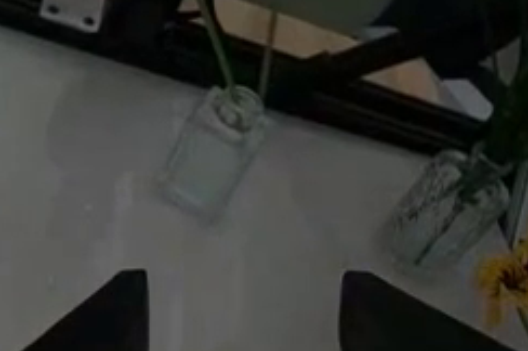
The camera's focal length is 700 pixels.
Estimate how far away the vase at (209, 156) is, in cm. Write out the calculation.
Real span ≈ 10.0 cm
Edges: (180, 207), (249, 89)
Span in the image = √((249 - 180)² + (207 - 89)²) = 137 px
Distance = focal length × real span / span in the image = 700 × 10.0 / 137 = 51.1 cm
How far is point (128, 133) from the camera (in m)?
0.55
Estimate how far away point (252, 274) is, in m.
0.50
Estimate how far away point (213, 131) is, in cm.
48.5
